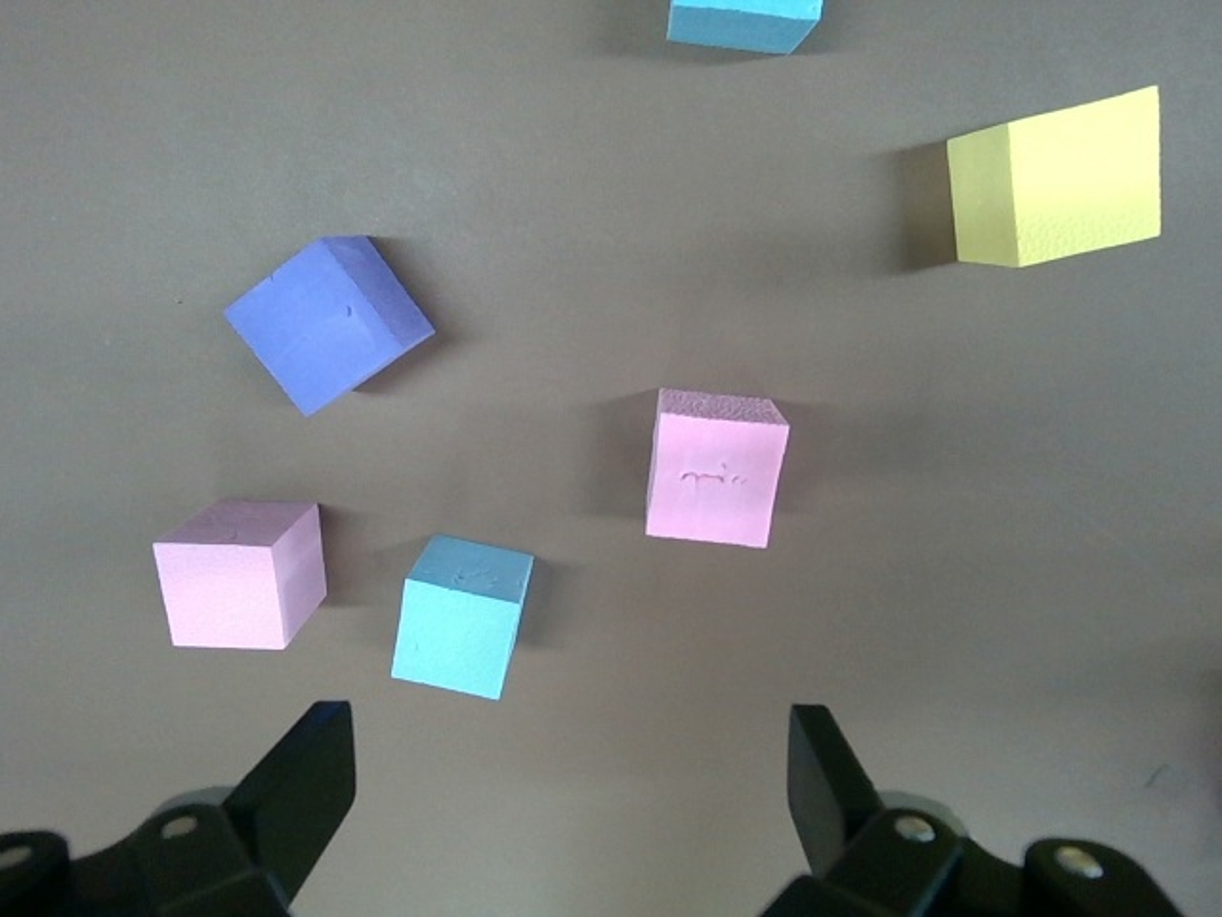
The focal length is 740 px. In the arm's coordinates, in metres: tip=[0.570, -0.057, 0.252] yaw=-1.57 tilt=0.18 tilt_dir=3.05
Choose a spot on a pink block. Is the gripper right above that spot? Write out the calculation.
Pink block: pixel (718, 444)
Where the gripper would land: (605, 454)
Error right in the image ≈ 0.056 m
Error up in the image ≈ 0.020 m
Image right, in the arm's axes = (cos(yaw), sin(yaw)) = (cos(-1.57), sin(-1.57)) = (0.001, -1.000)
Image up, in the arm's axes = (-sin(yaw), cos(yaw)) = (1.000, 0.001)
Move = error right · image right + error up · image up = 0.056 · (0.001, -1.000) + 0.020 · (1.000, 0.001) = (0.020, -0.056) m
Goal = tip + move = (0.570, -0.057) + (0.020, -0.056) = (0.590, -0.113) m
Distance to move = √(0.020² + (-0.056)²) = 0.059 m
Lined up (within 0.02 m)? 0.059 ≥ 0.02, so no
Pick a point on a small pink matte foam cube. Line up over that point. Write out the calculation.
Small pink matte foam cube: pixel (239, 568)
Where the gripper would land: (605, 454)
Error right in the image ≈ -0.184 m
Error up in the image ≈ -0.043 m
Image right, in the arm's axes = (cos(yaw), sin(yaw)) = (cos(-1.57), sin(-1.57)) = (0.001, -1.000)
Image up, in the arm's axes = (-sin(yaw), cos(yaw)) = (1.000, 0.001)
Move = error right · image right + error up · image up = -0.184 · (0.001, -1.000) + (-0.043) · (1.000, 0.001) = (-0.043, 0.184) m
Goal = tip + move = (0.570, -0.057) + (-0.043, 0.184) = (0.527, 0.127) m
Distance to move = √((-0.043)² + 0.184²) = 0.189 m
Lined up before the move (within 0.02 m)? 0.189 ≥ 0.02, so no
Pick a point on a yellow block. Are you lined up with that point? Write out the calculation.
Yellow block: pixel (1051, 186)
Where the gripper would land: (605, 454)
Error right in the image ≈ 0.194 m
Error up in the image ≈ 0.132 m
Image right, in the arm's axes = (cos(yaw), sin(yaw)) = (cos(-1.57), sin(-1.57)) = (0.001, -1.000)
Image up, in the arm's axes = (-sin(yaw), cos(yaw)) = (1.000, 0.001)
Move = error right · image right + error up · image up = 0.194 · (0.001, -1.000) + 0.132 · (1.000, 0.001) = (0.132, -0.194) m
Goal = tip + move = (0.570, -0.057) + (0.132, -0.194) = (0.702, -0.251) m
Distance to move = √(0.132² + (-0.194)²) = 0.235 m
Lined up (within 0.02 m)? 0.235 ≥ 0.02, so no
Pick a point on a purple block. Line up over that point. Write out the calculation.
Purple block: pixel (333, 316)
Where the gripper would land: (605, 454)
Error right in the image ≈ -0.120 m
Error up in the image ≈ 0.082 m
Image right, in the arm's axes = (cos(yaw), sin(yaw)) = (cos(-1.57), sin(-1.57)) = (0.001, -1.000)
Image up, in the arm's axes = (-sin(yaw), cos(yaw)) = (1.000, 0.001)
Move = error right · image right + error up · image up = -0.120 · (0.001, -1.000) + 0.082 · (1.000, 0.001) = (0.082, 0.120) m
Goal = tip + move = (0.570, -0.057) + (0.082, 0.120) = (0.652, 0.063) m
Distance to move = √(0.082² + 0.120²) = 0.145 m
Lined up before the move (within 0.02 m)? 0.145 ≥ 0.02, so no
